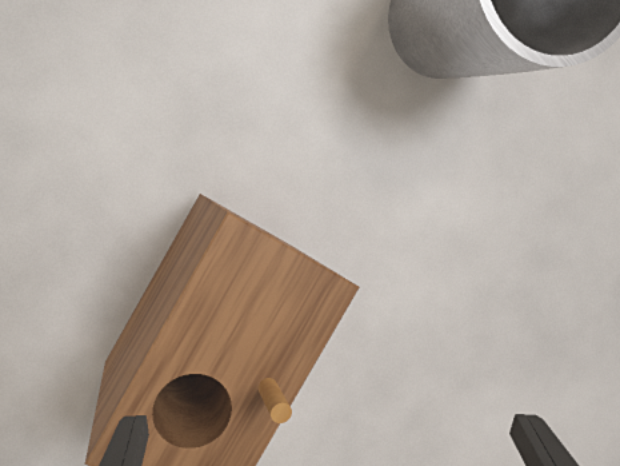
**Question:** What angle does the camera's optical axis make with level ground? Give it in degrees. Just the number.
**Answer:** 72

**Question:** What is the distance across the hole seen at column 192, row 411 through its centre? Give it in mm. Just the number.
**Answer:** 22

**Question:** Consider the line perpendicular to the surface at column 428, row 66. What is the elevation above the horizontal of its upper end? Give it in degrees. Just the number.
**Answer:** 6

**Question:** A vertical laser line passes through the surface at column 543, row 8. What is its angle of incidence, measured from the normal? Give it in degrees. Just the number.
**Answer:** 85

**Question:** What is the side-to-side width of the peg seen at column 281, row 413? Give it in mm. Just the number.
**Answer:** 6

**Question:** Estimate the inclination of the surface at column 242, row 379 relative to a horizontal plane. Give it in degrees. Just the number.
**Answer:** 0

